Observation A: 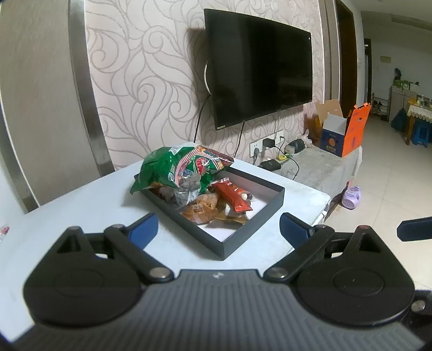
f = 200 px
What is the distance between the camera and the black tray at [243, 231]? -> 11.9 inches.
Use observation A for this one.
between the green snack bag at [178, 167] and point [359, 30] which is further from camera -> Point [359, 30].
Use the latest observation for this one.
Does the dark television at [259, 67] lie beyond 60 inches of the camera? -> No.
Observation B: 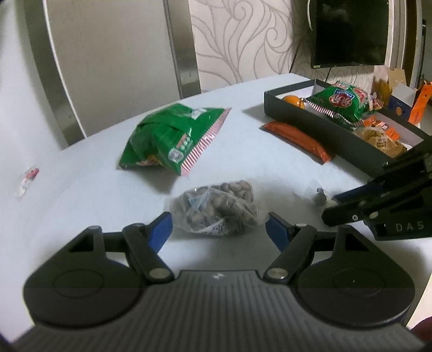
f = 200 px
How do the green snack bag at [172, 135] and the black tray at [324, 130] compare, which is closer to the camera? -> The green snack bag.
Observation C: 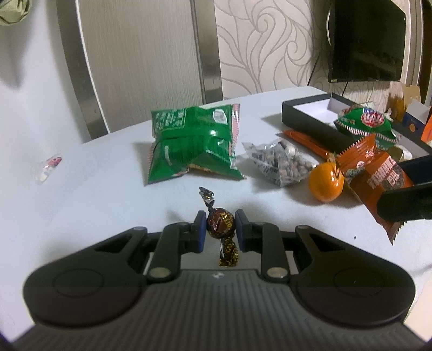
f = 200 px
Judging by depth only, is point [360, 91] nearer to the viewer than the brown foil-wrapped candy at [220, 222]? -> No.
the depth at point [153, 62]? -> 16.9 inches.
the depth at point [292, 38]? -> 22.4 inches.
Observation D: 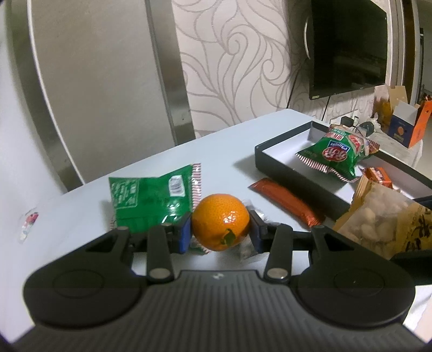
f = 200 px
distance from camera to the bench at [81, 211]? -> 11.8 inches.
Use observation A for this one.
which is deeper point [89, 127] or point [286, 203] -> Point [89, 127].
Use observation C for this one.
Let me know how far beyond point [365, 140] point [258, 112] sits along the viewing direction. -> 11.5 inches.
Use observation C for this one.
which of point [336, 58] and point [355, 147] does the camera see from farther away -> Point [336, 58].
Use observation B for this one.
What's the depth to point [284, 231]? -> 4.2 inches.
